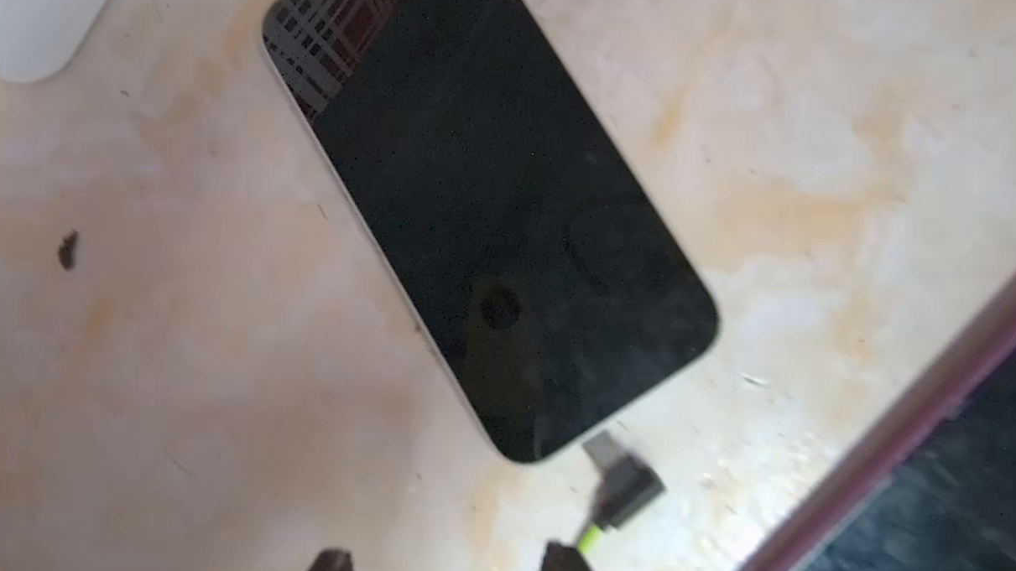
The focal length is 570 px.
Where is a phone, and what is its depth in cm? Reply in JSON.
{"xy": [555, 291], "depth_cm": 15.4}
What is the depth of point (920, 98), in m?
0.16
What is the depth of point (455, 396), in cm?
16.1
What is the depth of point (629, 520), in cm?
15.1
